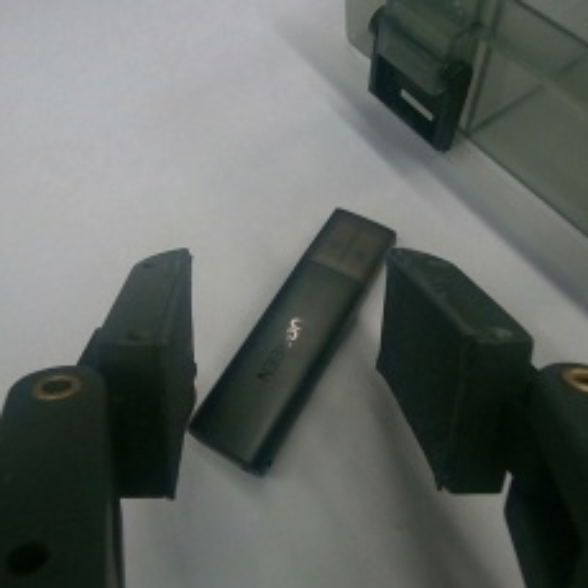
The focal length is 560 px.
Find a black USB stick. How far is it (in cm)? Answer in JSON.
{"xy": [251, 405], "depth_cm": 11.0}
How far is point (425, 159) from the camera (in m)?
0.139
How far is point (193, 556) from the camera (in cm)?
10.7
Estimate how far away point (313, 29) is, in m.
0.164
